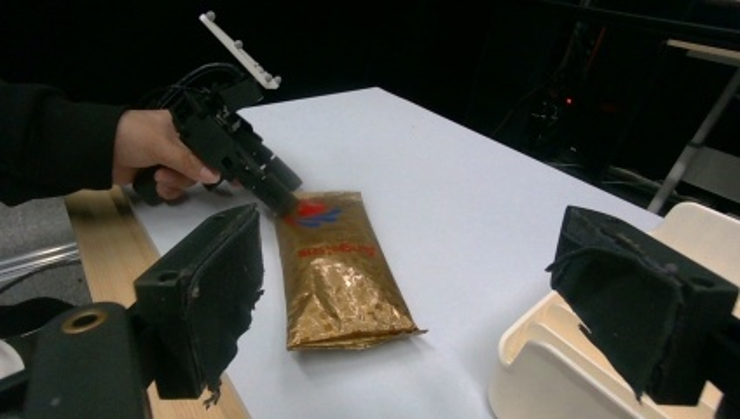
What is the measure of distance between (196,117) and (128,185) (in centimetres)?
16.1

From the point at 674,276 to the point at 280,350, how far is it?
0.243 metres

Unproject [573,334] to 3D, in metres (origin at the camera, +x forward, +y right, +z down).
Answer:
(0.229, 0.125, 0.075)

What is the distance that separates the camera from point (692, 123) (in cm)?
169.4

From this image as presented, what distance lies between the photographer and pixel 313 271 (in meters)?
0.287

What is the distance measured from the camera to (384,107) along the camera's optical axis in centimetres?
68.3

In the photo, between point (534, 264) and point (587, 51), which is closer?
point (534, 264)

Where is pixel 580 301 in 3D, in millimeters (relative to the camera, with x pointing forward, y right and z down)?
(87, 49, 21)

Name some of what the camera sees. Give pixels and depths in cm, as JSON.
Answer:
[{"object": "pouch", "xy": [341, 262], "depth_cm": 29.8}]

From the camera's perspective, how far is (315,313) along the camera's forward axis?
0.845 ft

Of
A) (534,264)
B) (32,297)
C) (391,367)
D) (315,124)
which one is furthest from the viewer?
(32,297)

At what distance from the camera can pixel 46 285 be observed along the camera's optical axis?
113.9cm

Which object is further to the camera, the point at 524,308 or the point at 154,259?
the point at 154,259

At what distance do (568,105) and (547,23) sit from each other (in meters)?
0.655

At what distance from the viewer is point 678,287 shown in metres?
0.060

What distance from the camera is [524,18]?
1460 mm

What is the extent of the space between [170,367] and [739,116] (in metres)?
1.915

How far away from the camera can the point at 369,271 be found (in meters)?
0.297
